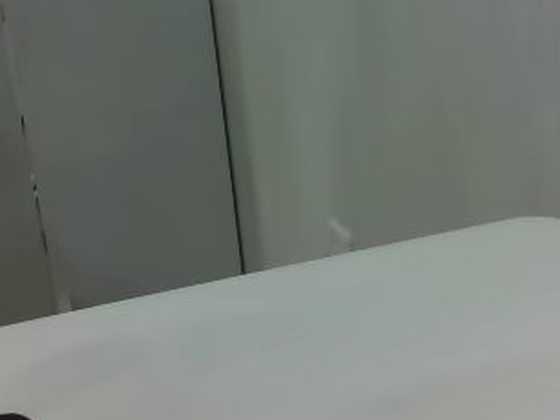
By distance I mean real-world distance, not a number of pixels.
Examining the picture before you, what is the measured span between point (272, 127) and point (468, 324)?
4.206 ft

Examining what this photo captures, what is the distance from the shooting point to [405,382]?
1.861 feet

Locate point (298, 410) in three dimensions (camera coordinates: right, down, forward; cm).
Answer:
(0.9, 9.9, 54.9)

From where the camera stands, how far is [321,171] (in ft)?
5.532

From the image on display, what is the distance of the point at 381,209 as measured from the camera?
148.2cm

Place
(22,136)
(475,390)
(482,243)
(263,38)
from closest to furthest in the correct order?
(475,390) < (482,243) < (263,38) < (22,136)

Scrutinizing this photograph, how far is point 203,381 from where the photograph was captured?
58.4cm

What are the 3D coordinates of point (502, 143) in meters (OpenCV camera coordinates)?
(0.229, -0.068, 1.126)

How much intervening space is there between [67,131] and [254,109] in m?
0.386

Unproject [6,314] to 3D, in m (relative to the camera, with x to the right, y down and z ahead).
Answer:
(-0.538, 0.204, 2.173)

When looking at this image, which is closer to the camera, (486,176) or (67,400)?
(67,400)

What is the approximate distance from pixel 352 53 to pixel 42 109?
81.4 cm

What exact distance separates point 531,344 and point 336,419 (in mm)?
127

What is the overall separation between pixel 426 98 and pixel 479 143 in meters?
0.126

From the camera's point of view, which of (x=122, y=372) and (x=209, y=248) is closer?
(x=122, y=372)

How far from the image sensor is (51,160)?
6.907ft

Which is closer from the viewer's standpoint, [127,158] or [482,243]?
[482,243]

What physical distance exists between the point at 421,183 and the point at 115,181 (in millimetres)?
955

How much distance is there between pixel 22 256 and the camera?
214.9 cm

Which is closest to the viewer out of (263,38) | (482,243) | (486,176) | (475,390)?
(475,390)

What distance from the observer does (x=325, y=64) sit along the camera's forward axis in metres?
1.571

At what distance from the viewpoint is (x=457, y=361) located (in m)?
0.586

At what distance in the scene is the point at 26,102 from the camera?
2.054 meters
